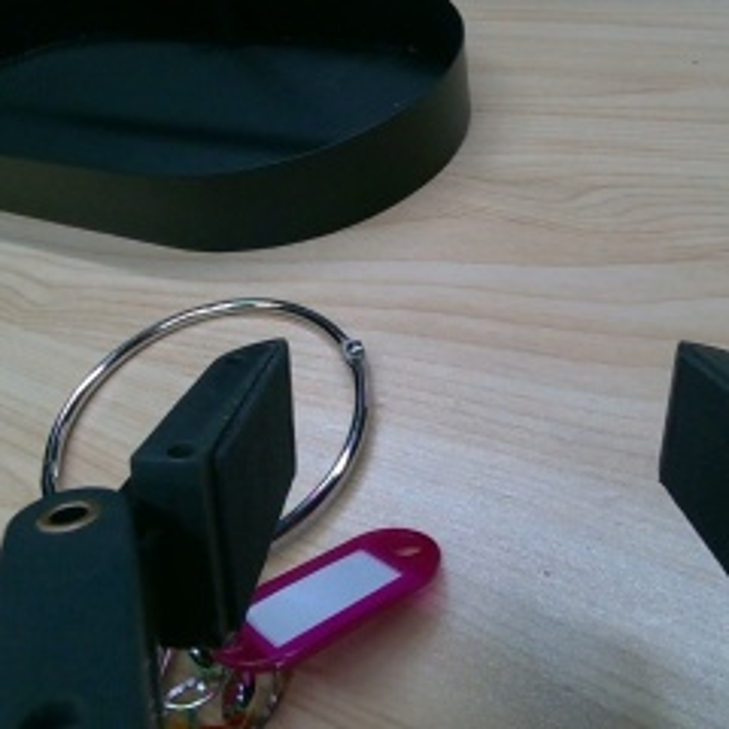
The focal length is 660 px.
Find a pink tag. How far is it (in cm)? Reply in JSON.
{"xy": [329, 596], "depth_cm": 12.1}
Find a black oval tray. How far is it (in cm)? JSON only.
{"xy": [208, 126], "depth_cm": 27.9}
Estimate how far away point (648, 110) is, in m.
0.243
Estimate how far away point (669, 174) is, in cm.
21.6
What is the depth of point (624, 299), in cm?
18.2
